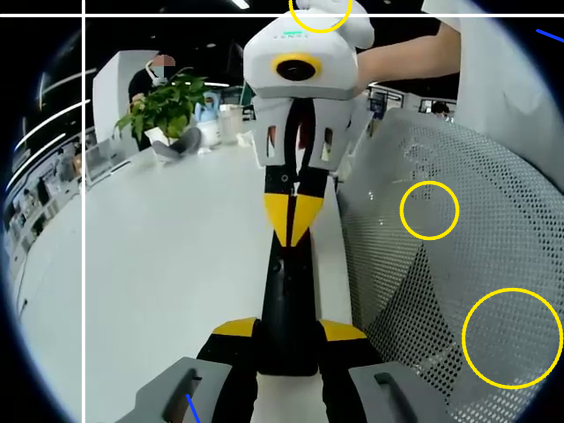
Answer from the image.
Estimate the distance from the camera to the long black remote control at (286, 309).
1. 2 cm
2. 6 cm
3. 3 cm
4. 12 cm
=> 4. 12 cm
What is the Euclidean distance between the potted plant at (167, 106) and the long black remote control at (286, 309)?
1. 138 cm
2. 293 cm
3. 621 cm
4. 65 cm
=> 4. 65 cm
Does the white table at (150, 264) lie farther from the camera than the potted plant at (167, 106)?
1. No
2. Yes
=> 1. No
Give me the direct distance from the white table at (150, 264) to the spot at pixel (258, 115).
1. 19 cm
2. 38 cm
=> 1. 19 cm
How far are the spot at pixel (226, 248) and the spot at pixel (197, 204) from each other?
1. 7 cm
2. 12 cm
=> 2. 12 cm
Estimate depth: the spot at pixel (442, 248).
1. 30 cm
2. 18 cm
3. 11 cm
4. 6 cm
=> 3. 11 cm
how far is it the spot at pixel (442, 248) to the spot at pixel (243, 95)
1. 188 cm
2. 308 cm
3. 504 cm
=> 1. 188 cm
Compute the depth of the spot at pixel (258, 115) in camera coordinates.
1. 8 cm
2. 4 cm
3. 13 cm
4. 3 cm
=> 3. 13 cm
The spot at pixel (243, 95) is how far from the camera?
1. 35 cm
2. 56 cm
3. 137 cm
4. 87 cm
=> 3. 137 cm
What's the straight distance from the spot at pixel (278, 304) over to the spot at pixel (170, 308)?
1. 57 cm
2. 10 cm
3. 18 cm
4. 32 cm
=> 2. 10 cm
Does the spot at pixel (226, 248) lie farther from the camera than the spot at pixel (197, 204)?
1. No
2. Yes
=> 1. No
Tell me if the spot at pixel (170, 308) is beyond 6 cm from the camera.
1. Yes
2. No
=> 1. Yes
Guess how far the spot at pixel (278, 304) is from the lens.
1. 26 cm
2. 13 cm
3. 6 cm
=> 2. 13 cm
